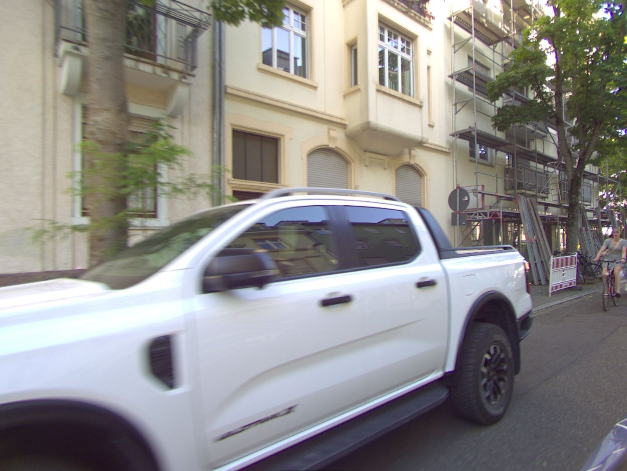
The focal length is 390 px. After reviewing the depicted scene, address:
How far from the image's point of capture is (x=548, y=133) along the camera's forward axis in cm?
2014

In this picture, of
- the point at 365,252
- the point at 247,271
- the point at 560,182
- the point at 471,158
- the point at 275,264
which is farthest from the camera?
the point at 560,182

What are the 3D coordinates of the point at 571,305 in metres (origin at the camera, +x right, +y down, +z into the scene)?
(6.15, 1.59, 9.24)

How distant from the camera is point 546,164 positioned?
1957 centimetres

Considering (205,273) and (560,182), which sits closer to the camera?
(205,273)

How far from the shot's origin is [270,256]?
3.29 metres

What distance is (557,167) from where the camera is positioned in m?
20.8

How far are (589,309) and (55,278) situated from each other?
388 inches

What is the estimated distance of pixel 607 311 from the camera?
26.5ft

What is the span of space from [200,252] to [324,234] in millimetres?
922

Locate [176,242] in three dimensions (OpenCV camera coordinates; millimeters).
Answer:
(-706, 37, 2004)

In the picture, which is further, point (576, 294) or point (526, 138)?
point (526, 138)

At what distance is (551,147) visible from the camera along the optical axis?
20323 mm

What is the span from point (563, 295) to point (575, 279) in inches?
141

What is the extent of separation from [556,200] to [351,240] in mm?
18443

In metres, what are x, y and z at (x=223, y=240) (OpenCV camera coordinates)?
(-0.46, 0.03, 1.96)

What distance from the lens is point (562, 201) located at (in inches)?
711

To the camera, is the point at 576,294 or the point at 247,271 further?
the point at 576,294

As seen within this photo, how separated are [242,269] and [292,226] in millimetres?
1463

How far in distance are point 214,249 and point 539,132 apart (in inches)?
795

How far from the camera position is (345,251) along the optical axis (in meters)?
2.39

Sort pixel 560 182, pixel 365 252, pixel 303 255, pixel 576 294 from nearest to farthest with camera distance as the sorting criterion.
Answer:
pixel 365 252
pixel 303 255
pixel 576 294
pixel 560 182

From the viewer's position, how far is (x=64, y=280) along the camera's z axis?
232 centimetres
